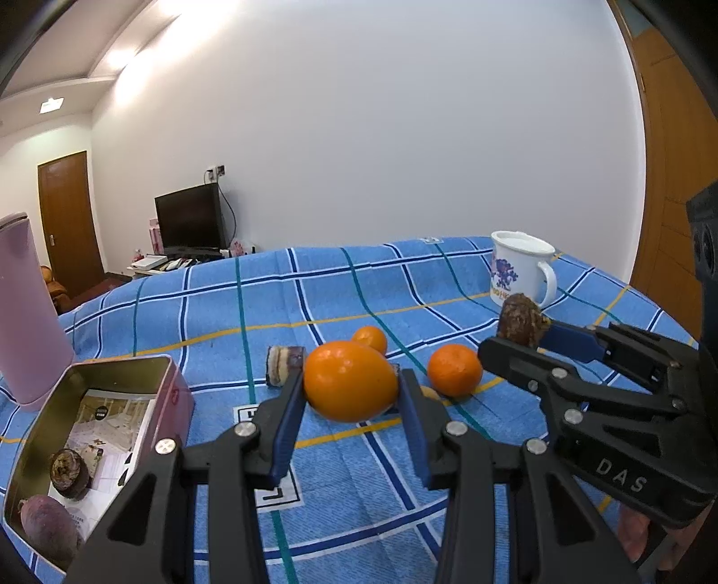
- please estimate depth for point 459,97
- 0.901 m.
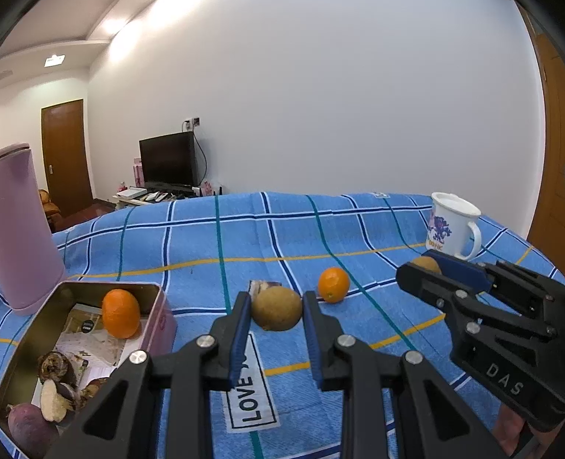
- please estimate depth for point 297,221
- 0.349 m.
